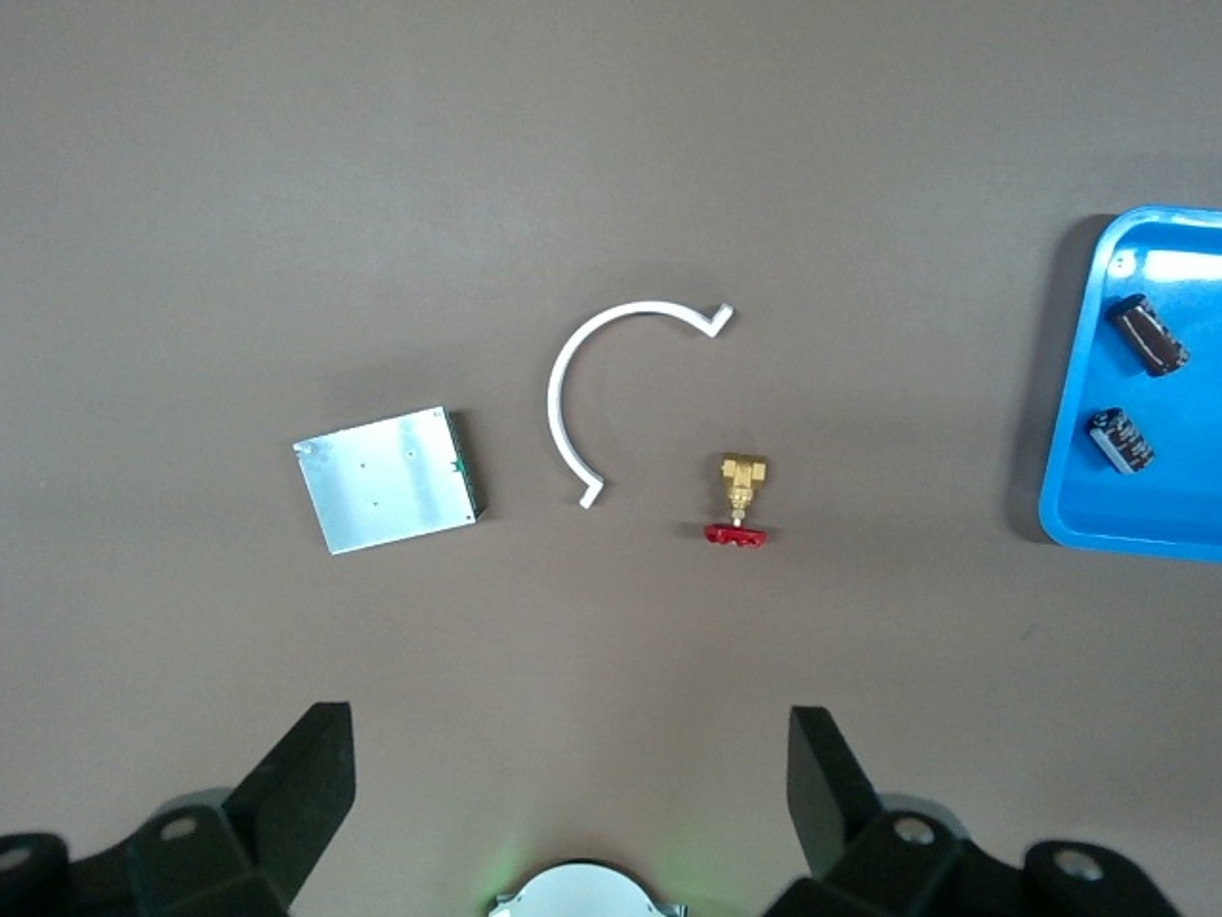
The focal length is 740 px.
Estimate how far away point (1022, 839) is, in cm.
68.6
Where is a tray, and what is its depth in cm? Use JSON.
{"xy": [1159, 253], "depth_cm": 56.9}
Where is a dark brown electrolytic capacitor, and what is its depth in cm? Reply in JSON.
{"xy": [1135, 316], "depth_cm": 56.0}
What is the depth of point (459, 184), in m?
0.59
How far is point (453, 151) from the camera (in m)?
0.58
